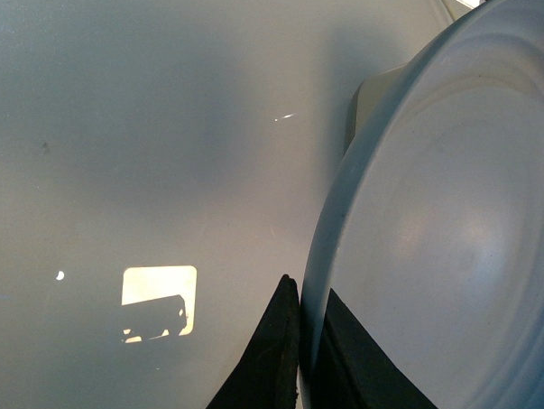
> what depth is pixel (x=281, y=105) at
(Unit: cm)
About 42.6 centimeters.
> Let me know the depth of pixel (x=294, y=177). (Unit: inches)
Estimated at 17.1 inches.
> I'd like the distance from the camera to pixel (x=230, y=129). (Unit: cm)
39.2 centimeters from the camera.
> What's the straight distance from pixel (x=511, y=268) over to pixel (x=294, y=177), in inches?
Just about 11.0 inches.
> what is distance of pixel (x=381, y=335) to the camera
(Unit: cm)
Close to 13.3 centimeters.
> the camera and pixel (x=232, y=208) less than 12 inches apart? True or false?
False.
